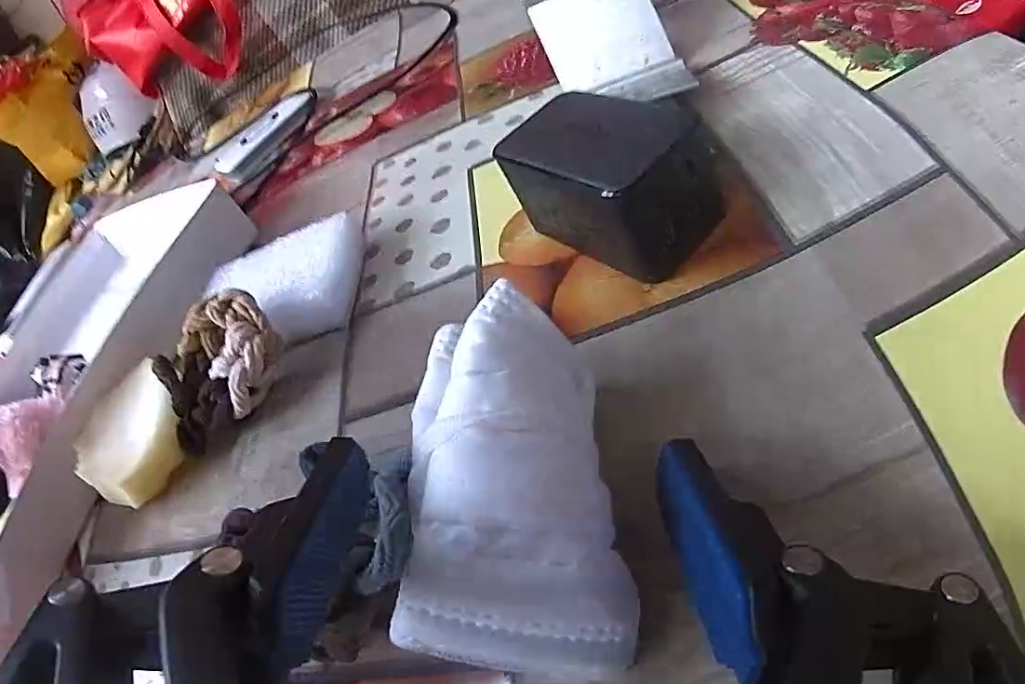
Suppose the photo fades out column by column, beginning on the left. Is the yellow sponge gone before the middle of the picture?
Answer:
Yes
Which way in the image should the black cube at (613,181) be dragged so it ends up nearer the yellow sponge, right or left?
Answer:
Left
